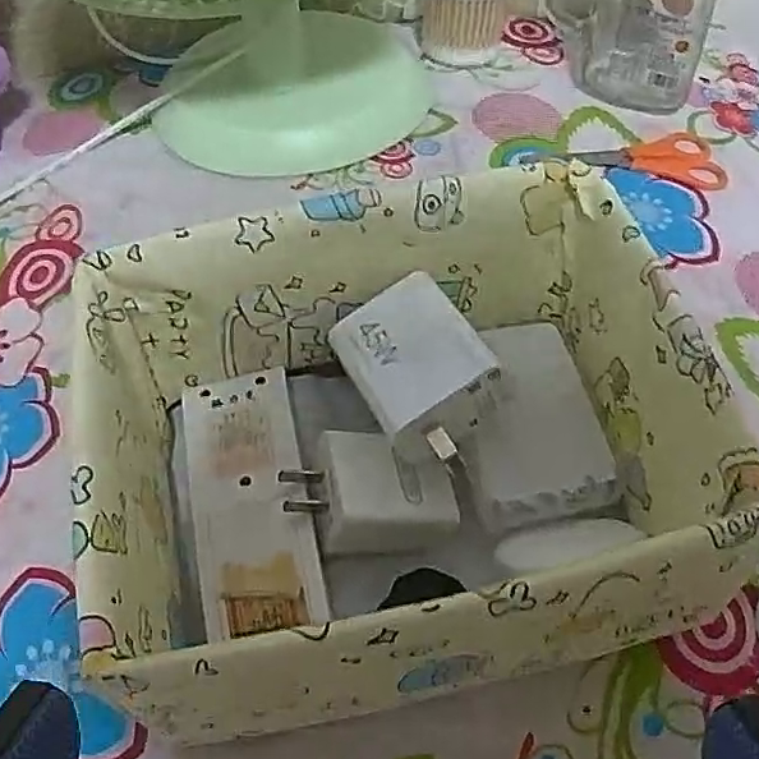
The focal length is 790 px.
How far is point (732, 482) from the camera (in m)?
0.217
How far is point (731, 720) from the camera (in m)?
0.100
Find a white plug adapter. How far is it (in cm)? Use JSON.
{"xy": [378, 505], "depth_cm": 27.1}
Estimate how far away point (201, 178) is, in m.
0.418
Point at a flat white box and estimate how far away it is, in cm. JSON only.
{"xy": [544, 422], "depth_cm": 28.9}
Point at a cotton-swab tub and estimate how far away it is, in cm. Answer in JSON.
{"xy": [464, 7], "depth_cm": 43.6}
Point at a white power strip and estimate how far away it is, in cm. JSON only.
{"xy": [238, 498], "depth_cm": 28.2}
